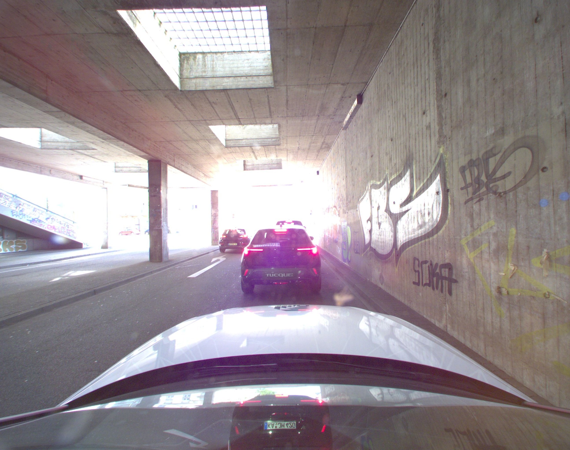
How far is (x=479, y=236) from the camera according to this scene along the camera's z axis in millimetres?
2293

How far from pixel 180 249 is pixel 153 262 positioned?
6.12 m

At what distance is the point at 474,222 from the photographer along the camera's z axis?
234cm

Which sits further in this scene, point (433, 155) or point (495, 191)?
point (433, 155)

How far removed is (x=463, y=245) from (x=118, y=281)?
7.31 m

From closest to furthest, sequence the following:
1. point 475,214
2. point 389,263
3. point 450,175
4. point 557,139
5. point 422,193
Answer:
point 557,139 → point 475,214 → point 450,175 → point 422,193 → point 389,263

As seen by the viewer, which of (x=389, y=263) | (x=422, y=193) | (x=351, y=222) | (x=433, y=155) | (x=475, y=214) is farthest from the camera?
(x=351, y=222)

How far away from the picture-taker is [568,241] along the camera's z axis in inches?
61.6

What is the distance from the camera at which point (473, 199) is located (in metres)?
2.37

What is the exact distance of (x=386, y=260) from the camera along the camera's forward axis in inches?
176

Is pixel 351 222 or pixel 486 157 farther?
pixel 351 222

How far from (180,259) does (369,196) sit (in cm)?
808

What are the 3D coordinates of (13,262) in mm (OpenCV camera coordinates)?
(-13082, 1800, 10127)

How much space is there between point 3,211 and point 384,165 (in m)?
18.3

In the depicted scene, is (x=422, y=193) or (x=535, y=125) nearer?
(x=535, y=125)

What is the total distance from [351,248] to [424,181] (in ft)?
12.9

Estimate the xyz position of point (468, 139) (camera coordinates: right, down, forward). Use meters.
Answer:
(2.02, -0.93, 2.40)

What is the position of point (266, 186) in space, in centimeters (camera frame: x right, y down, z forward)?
(-188, -303, 1780)

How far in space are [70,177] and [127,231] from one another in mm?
37744

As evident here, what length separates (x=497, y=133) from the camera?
2.07 metres

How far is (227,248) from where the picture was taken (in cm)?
1179

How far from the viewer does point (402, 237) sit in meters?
3.82

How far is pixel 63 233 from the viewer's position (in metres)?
14.3
